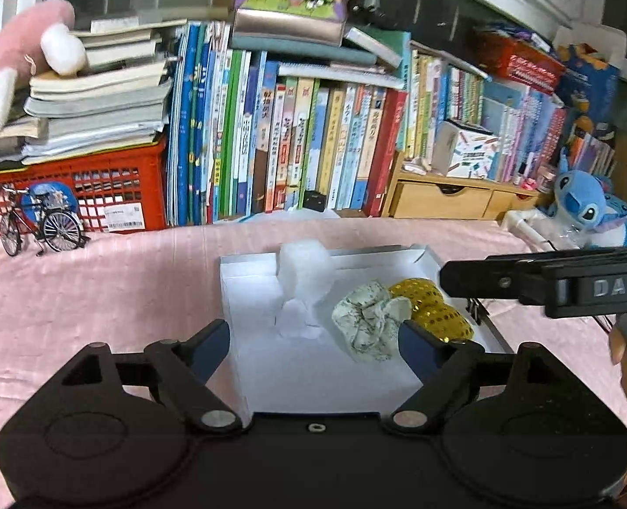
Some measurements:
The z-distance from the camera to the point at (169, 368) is 7.9 cm.
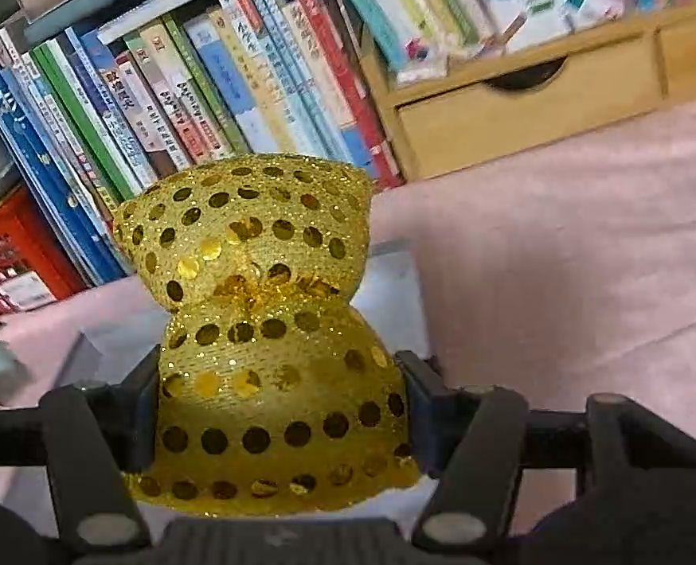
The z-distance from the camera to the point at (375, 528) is 6.1 cm.
